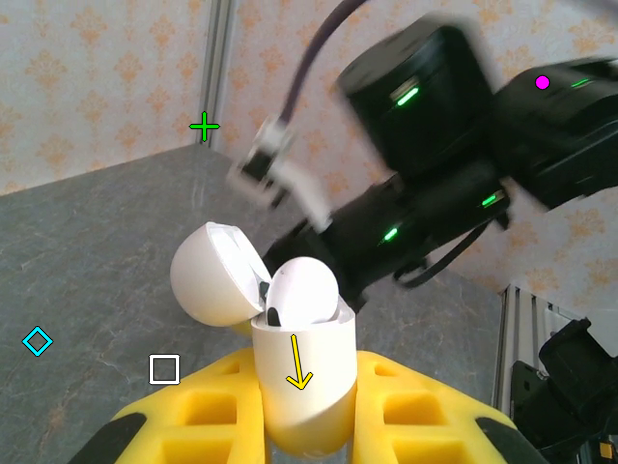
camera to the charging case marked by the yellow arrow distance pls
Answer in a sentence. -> In camera coordinates, the charging case marked by the yellow arrow has a depth of 68 mm.
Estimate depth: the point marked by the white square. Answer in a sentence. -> The z-distance from the camera to the point marked by the white square is 385 mm.
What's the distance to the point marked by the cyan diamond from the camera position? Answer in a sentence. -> From the lens, the point marked by the cyan diamond is about 373 mm away.
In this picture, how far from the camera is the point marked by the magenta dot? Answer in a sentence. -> The range from the camera to the point marked by the magenta dot is 213 mm.
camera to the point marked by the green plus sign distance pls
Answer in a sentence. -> The z-distance from the camera to the point marked by the green plus sign is 875 mm.
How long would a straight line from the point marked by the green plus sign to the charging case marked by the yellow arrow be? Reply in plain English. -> Straight-line distance, the point marked by the green plus sign to the charging case marked by the yellow arrow: 883 mm.
